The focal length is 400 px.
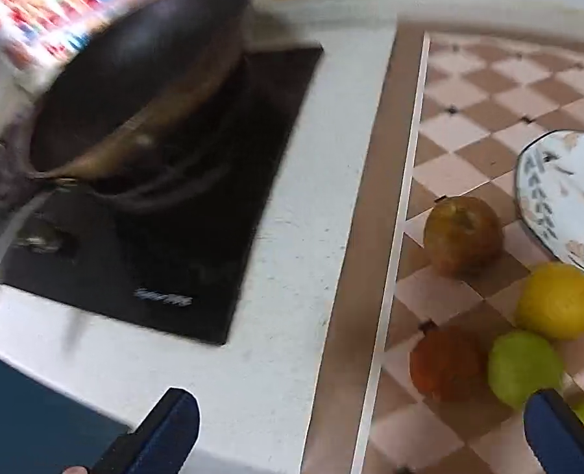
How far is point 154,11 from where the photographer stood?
0.451m

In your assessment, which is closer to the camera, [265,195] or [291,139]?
[265,195]

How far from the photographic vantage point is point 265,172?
1.377ft

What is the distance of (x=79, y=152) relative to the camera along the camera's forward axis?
430mm

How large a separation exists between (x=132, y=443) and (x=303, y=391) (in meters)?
0.243

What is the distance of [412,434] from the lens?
266 mm

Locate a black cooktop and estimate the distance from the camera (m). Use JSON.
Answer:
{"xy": [200, 249], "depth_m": 0.399}

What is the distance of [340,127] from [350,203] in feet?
0.335

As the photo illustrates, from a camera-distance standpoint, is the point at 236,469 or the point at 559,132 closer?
the point at 559,132

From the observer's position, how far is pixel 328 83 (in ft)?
1.529

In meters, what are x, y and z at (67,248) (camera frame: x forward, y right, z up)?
(0.477, -0.306, -0.007)

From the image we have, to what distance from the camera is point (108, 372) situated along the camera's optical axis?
377 mm

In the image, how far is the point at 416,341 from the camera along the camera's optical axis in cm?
29.9

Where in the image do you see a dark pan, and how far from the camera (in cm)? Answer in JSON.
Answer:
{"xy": [142, 87], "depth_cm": 47.8}

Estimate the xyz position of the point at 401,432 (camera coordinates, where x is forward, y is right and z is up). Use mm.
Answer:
(270, 81, -150)

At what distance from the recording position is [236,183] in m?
0.423

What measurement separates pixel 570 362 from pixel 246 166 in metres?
0.370

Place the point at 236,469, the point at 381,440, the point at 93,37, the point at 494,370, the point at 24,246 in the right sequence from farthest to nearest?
1. the point at 236,469
2. the point at 24,246
3. the point at 93,37
4. the point at 381,440
5. the point at 494,370

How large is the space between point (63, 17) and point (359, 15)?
56.7cm
